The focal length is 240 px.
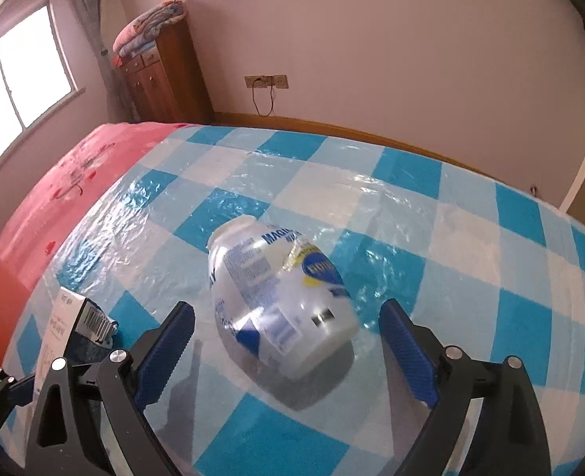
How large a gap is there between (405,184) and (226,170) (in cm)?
15.3

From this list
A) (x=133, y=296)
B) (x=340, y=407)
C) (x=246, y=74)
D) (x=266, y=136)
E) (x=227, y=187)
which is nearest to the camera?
(x=340, y=407)

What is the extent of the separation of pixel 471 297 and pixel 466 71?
3.612ft

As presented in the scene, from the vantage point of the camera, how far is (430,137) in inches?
39.33

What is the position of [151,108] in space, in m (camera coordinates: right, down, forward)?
(-1.270, -1.166, 1.717)

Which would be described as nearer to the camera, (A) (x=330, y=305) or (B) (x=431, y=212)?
(A) (x=330, y=305)

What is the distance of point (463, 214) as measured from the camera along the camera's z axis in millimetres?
146

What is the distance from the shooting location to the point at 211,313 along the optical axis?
0.127 meters

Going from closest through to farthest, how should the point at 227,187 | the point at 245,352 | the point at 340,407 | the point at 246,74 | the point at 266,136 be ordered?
the point at 340,407 < the point at 245,352 < the point at 227,187 < the point at 266,136 < the point at 246,74

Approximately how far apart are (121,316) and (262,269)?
0.114 m

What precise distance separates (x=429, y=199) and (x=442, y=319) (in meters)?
0.090

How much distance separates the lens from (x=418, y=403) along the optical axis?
83 millimetres

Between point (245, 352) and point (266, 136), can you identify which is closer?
point (245, 352)

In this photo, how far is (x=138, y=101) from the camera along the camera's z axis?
1746mm

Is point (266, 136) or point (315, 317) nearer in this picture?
point (315, 317)

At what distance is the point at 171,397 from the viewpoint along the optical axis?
0.318 ft

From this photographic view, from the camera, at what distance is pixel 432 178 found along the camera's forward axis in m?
0.172

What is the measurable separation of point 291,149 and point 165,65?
1787 mm

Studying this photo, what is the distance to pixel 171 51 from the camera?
3.958 feet

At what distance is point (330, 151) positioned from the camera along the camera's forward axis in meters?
0.208

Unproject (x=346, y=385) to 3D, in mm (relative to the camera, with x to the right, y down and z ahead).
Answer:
(25, 68, 96)

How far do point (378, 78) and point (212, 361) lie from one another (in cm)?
125.1

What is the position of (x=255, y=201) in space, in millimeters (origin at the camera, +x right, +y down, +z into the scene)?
(-28, -27, 179)
